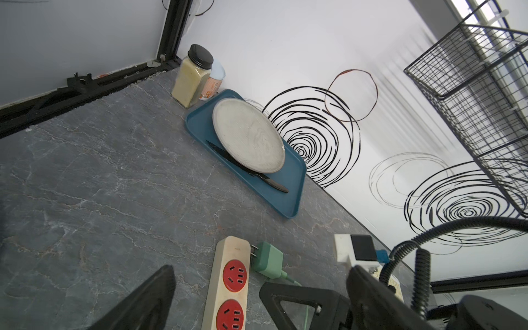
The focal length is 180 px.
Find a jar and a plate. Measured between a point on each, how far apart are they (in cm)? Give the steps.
Jar: pixel (191, 79), depth ≈ 33.9 cm
Plate: pixel (249, 134), depth ≈ 45.1 cm
Difference across the image ≈ 12.4 cm
Depth difference = 45.1 - 33.9 = 11.2 cm
Total distance = √(difference across the image² + depth difference²) = √(12.4² + 11.2²) = 16.7 cm
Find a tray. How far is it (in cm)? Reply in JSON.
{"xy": [288, 183], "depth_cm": 46.7}
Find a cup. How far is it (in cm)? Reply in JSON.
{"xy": [215, 79], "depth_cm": 39.7}
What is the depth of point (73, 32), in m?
0.27
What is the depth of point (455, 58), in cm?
32.9
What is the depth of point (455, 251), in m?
0.61
